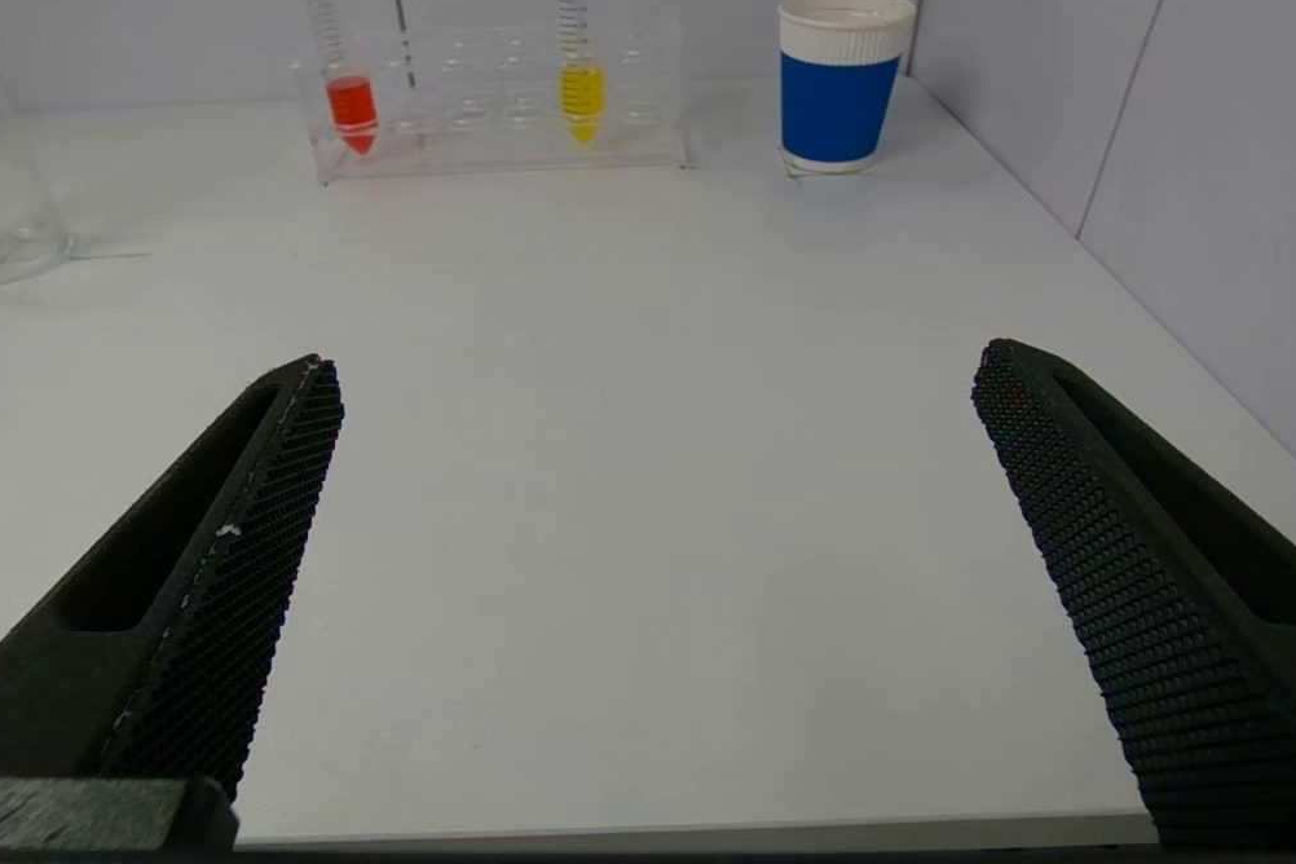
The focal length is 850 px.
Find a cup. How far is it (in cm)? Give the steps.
Pixel: (849, 27)
Edges: (781, 81), (894, 81)
Size in pixels = 894 − 781 = 113 px
Physical size ≈ 6.4 cm
Distance from the camera = focal length × physical size / size in pixels = 850 × 6.4 / 113 = 48.1 cm
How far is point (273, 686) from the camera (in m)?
0.247
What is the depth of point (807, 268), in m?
0.431
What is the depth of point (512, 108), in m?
0.541
